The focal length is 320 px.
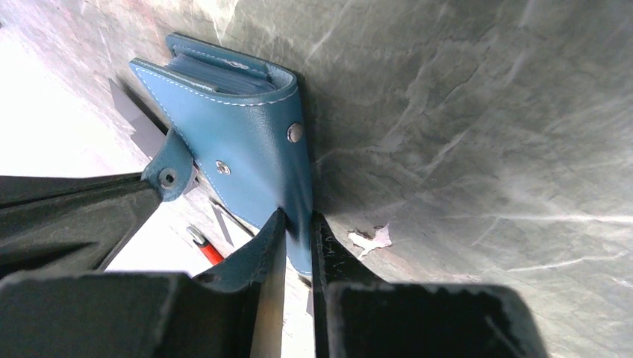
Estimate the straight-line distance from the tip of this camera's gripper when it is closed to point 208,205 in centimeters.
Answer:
18.5

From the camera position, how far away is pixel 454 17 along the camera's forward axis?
2.37 inches

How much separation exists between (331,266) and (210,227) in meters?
0.330

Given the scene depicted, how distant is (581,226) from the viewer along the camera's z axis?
2.85 inches

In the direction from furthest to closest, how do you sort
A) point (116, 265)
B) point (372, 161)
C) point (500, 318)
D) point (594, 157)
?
point (116, 265), point (372, 161), point (594, 157), point (500, 318)

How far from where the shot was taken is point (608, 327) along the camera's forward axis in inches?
3.44

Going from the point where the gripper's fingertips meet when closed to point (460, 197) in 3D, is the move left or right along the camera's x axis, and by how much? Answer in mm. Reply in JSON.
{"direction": "right", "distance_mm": 47}

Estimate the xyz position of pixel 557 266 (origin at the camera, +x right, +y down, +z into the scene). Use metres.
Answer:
(0.064, 0.023, 0.085)

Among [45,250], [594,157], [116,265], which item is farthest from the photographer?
[116,265]

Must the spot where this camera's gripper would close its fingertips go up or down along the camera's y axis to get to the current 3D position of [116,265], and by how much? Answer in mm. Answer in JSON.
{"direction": "down", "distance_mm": 158}

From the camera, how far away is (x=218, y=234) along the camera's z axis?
381mm

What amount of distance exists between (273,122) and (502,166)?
6.4 centimetres

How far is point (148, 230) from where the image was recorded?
70.9cm

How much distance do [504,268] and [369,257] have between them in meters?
0.067

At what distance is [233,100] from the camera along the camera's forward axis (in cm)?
9.9

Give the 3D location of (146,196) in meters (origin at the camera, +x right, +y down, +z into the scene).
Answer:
(-0.074, 0.007, 0.141)

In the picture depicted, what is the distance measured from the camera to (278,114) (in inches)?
3.90

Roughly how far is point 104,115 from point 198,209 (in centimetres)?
14.0

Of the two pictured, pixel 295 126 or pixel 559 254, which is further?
pixel 295 126

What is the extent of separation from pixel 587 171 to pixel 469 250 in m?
0.047

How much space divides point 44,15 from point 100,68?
2.15 inches

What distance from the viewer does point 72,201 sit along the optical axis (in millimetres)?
129

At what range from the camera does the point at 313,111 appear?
4.23 inches

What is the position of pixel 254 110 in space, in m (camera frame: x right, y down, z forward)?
(-0.019, -0.021, 0.098)

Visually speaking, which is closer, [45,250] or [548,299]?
[548,299]

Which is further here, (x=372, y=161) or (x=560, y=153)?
(x=372, y=161)

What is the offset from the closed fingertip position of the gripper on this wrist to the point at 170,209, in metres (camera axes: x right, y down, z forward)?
(-0.224, 0.027, 0.360)
